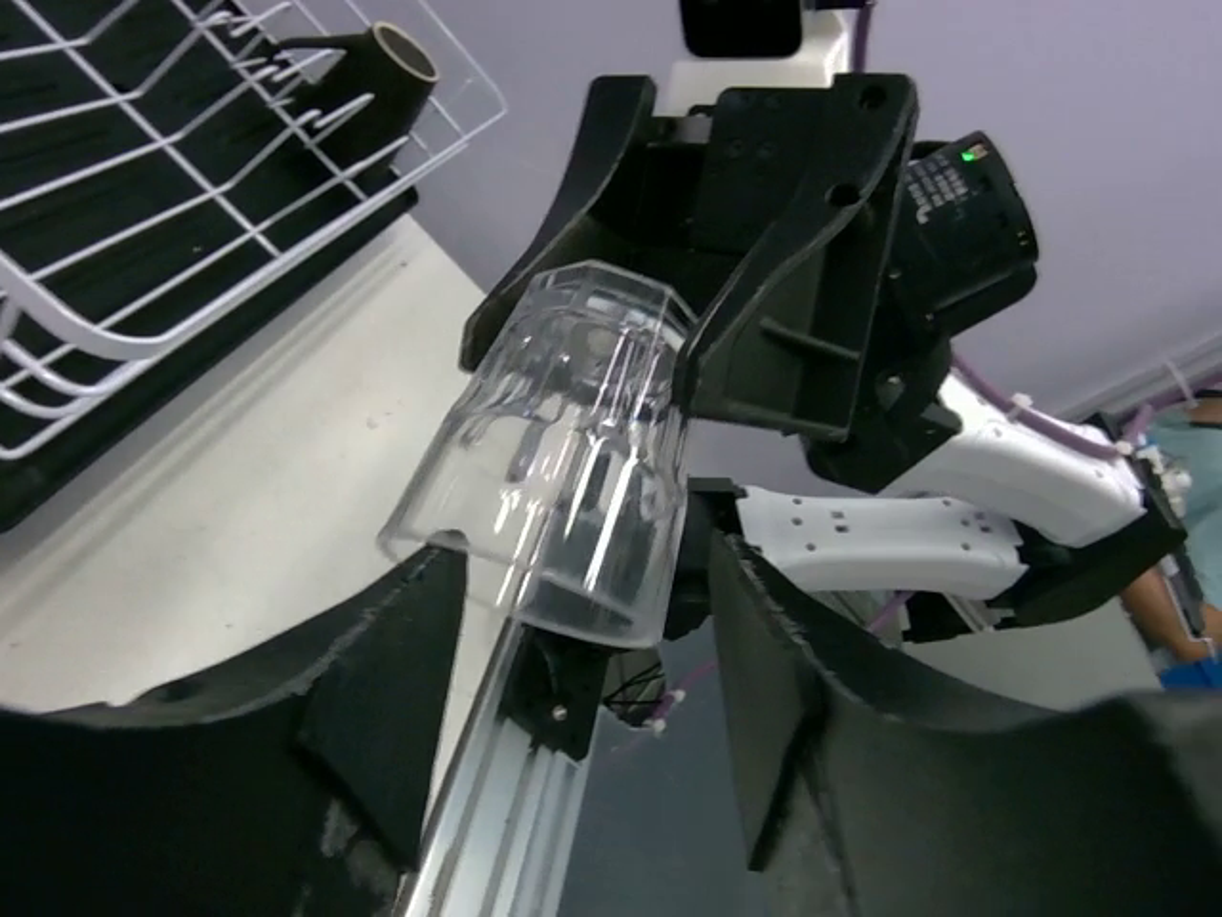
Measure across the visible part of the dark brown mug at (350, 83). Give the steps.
Actual size ≈ 9.1 cm
Opposite edges: (301, 112), (419, 44)
Size in the image = √((419 - 301)² + (112 - 44)²) = 136 px
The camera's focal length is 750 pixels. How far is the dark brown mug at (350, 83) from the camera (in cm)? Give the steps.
Depth = focal length × actual size / size in the image = 750 × 9.1 / 136 = 50.2 cm
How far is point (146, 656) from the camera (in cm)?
31.9
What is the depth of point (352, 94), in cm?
47.4
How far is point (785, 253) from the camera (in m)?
0.184
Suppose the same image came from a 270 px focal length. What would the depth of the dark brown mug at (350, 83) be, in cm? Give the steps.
Depth = focal length × actual size / size in the image = 270 × 9.1 / 136 = 18.1 cm
